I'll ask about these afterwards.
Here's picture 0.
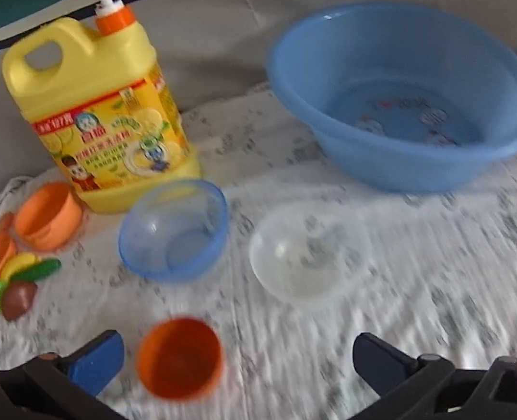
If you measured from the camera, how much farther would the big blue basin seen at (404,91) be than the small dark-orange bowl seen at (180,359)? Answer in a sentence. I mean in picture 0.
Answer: The gap is 160 millimeters.
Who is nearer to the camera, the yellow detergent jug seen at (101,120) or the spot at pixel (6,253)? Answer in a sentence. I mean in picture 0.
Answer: It looks like the yellow detergent jug seen at (101,120) is nearer.
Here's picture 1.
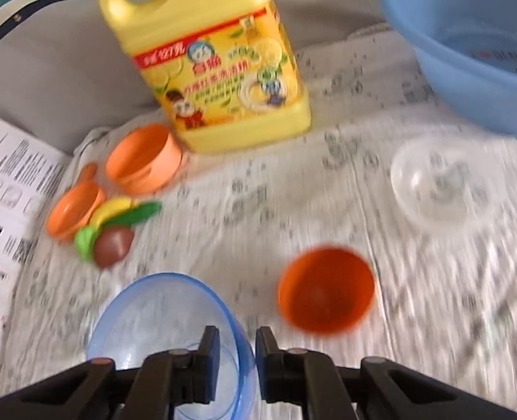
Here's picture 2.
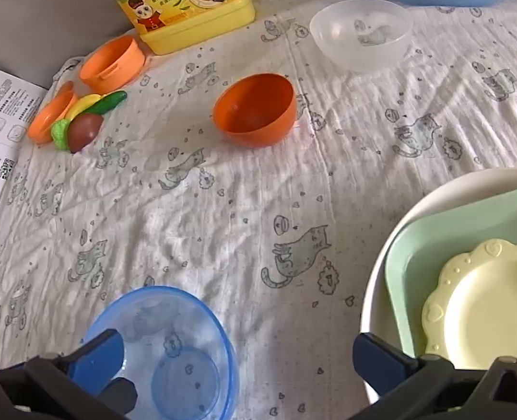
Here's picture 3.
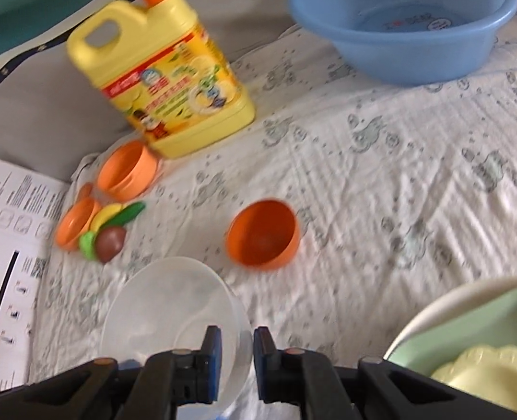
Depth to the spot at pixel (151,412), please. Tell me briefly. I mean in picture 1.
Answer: Close to 59 millimeters.
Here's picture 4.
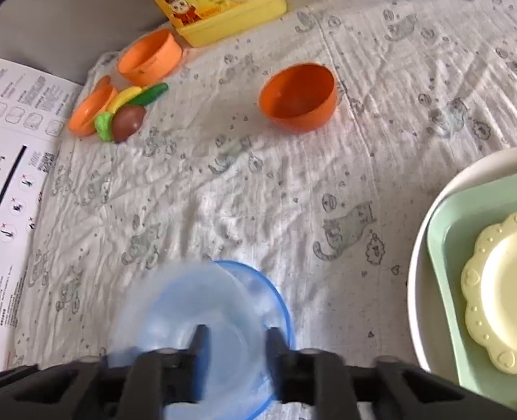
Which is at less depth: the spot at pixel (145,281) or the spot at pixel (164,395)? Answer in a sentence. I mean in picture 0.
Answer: The spot at pixel (164,395) is closer to the camera.
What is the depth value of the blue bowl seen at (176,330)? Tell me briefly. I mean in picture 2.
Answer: Maybe 225 millimeters.
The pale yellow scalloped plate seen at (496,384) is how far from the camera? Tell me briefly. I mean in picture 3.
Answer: Roughly 170 millimeters from the viewpoint.
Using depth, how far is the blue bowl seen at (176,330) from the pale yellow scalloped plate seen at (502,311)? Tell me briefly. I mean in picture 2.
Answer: ~203 millimeters
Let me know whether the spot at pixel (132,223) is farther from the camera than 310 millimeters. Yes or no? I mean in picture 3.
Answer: Yes.
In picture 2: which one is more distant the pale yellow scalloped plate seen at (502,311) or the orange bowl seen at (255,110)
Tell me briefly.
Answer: the orange bowl
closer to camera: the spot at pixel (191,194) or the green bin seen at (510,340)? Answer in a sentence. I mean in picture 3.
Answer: The green bin seen at (510,340) is closer to the camera.
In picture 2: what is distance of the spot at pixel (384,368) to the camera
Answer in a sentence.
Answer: The spot at pixel (384,368) sits about 99 millimeters away.
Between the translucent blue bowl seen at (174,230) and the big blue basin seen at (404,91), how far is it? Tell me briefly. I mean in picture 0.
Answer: Best guess: 329 millimeters.
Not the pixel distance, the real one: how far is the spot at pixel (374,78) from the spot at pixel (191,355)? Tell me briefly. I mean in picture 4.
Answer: ~289 millimeters
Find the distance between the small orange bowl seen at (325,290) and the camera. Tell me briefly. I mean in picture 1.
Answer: Maybe 251 millimeters.
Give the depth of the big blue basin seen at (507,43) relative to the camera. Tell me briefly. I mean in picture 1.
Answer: Roughly 343 millimeters.
